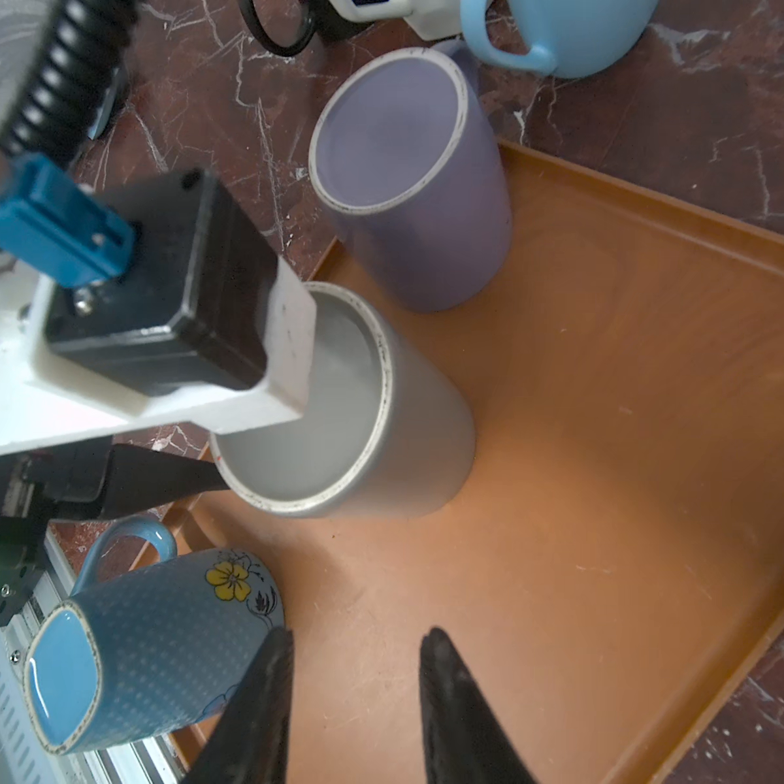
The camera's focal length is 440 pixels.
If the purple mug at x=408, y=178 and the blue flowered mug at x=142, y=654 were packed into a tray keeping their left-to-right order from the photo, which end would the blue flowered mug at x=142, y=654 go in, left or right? left
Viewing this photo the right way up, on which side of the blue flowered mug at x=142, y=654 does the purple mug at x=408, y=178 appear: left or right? right
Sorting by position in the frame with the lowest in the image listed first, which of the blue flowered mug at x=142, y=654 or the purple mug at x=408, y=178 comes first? the blue flowered mug
